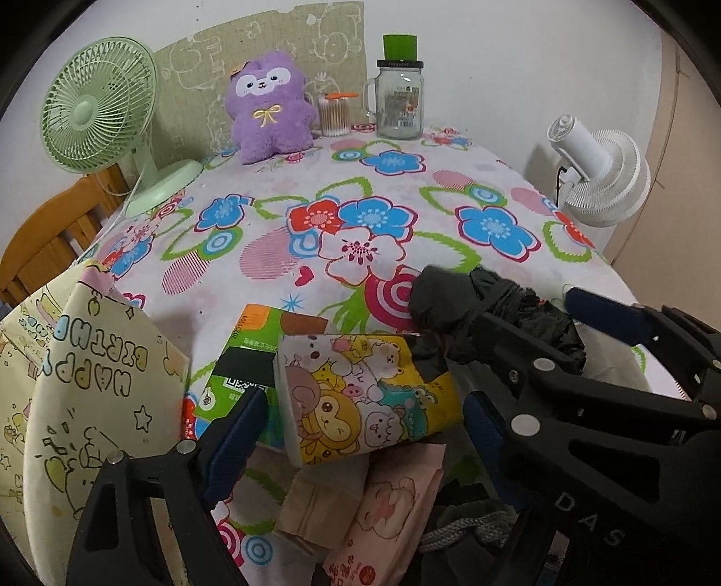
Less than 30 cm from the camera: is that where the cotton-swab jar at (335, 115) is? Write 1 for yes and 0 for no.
0

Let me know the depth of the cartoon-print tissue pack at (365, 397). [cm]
10.0 cm

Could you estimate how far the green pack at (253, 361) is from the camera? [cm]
12.8 cm

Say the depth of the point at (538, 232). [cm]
22.3 cm

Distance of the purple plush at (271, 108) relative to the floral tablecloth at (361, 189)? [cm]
22.6 cm

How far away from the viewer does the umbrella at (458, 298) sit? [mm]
138 mm

